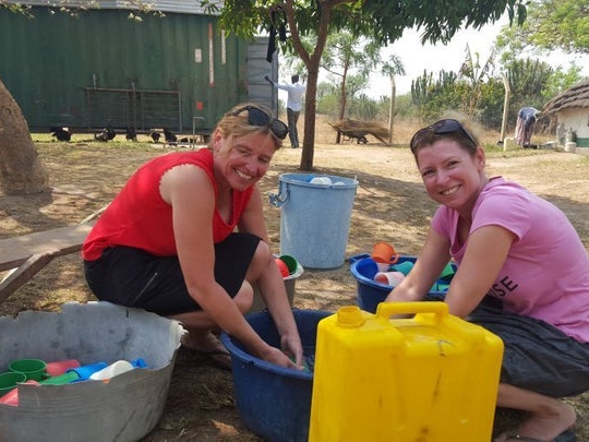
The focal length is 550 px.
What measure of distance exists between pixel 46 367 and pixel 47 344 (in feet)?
0.52

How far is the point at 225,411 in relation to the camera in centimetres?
201

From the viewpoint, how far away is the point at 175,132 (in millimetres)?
12034

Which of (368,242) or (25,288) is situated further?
(368,242)

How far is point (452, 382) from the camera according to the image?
1.24m

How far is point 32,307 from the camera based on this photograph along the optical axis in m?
2.85

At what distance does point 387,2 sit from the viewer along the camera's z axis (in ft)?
20.4

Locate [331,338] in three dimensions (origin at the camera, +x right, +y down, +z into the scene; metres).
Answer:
(0.08, 0.27, 1.24)

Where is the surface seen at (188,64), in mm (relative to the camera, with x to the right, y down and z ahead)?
(-2278, -3342, 11745)

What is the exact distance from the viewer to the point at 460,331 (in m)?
1.27

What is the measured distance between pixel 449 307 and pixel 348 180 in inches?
96.5

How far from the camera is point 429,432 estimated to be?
1258 mm

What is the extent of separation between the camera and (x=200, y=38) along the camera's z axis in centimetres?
1162

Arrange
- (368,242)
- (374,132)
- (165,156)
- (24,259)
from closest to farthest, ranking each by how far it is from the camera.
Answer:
(165,156) < (24,259) < (368,242) < (374,132)

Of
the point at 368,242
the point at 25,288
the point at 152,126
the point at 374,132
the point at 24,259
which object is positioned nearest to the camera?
the point at 24,259

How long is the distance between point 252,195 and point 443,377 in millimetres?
1265

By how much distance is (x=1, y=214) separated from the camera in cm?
473

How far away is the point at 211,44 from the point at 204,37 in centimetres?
19

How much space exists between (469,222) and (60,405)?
56.3 inches

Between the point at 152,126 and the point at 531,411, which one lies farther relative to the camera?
the point at 152,126

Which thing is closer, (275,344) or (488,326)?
(488,326)

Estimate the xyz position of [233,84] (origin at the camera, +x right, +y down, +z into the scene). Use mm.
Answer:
(-1314, -2962, 11911)

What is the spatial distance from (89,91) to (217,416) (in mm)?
10986
